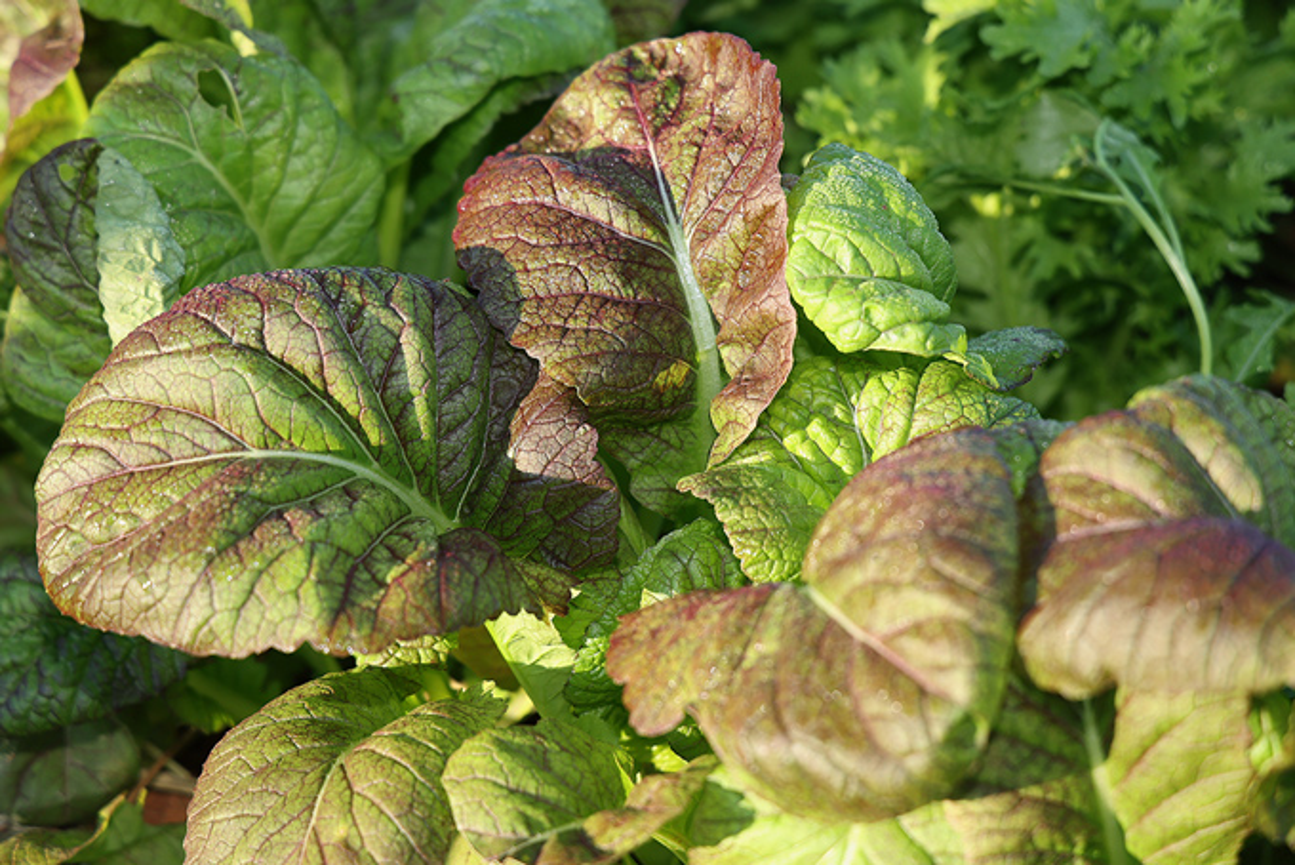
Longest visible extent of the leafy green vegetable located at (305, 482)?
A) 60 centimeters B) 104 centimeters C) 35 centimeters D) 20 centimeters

D

